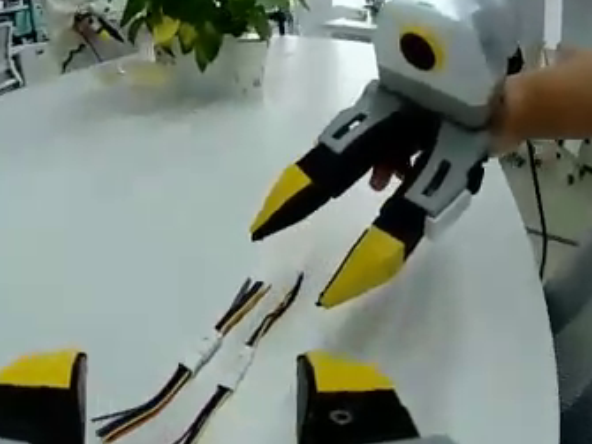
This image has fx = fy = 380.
<question>farther from camera: the point at (89, 428) than the point at (384, 43)?</question>
<answer>No.</answer>
<question>What's farther from the viewpoint: the point at (94, 68) or the point at (163, 154)?</question>
<answer>The point at (94, 68).</answer>
<question>I'm trying to figure out how much farther back the point at (198, 73) is than the point at (504, 190). Any idea? Measure in cm.</question>
<answer>21.4 cm.</answer>
<question>The point at (333, 61) is how far from the camera? Measure in cm.</question>
<answer>112.5 cm.</answer>
<question>Distance between the point at (333, 61) and the point at (384, 43) please
Measure in cm.</question>
<answer>101.8 cm.</answer>
<question>What's the straight distance from the point at (198, 73) over to the point at (94, 68)? Measure in cm.</question>
<answer>64.0 cm.</answer>
